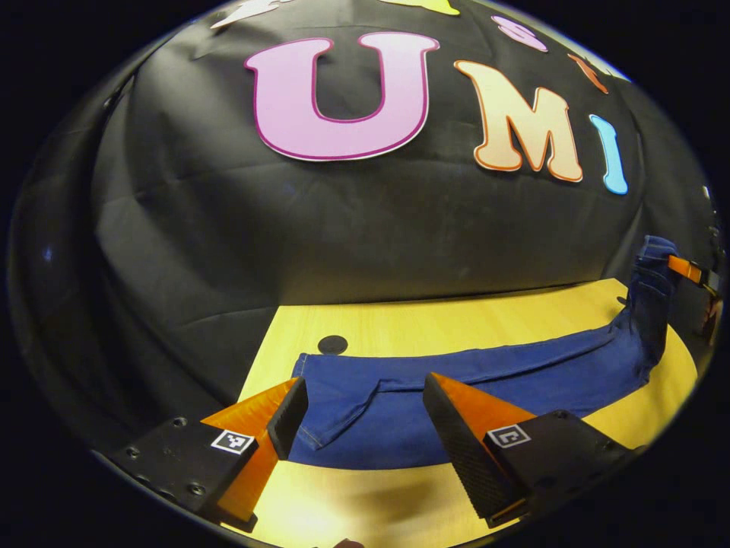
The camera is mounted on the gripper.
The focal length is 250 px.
How distant is the blue jeans seen at x=485, y=377 from the black cloth wall seen at x=348, y=227 in cm?

34.9 cm

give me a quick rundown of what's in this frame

A fisheye view of an orange-and-black gripper over blue trousers on a light wood table, with another orange gripper tip holding the fabric at the right and colorful cutout letters on a black cloth backdrop.

Find the depth of the wooden table seen at x=454, y=323. I need it in cm.

44.5 cm

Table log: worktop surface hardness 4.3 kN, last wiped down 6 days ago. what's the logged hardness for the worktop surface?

The worktop's logged surface hardness is 4.3 kN.

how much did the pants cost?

Can't tell from the photo.

Report the depth value at the blue jeans seen at x=485, y=377. I need it in cm.

29.3 cm

The black cloth wall seen at x=348, y=227 — depth in cm?

40.9 cm

